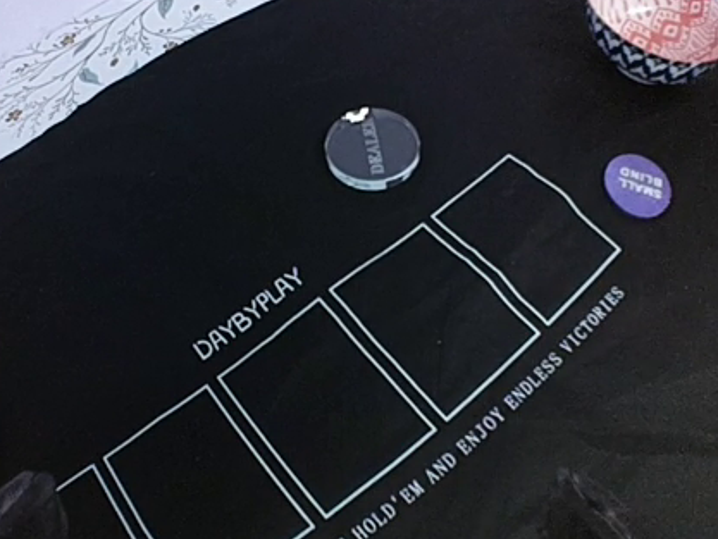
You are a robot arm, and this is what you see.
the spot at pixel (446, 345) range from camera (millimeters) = 307
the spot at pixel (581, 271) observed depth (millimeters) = 324
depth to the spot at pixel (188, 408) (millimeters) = 295
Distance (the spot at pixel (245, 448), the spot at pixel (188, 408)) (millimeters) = 38
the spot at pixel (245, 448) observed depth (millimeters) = 284
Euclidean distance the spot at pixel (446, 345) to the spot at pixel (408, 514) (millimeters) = 90
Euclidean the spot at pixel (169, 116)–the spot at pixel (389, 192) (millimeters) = 169
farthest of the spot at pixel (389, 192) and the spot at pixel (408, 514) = spot at pixel (389, 192)
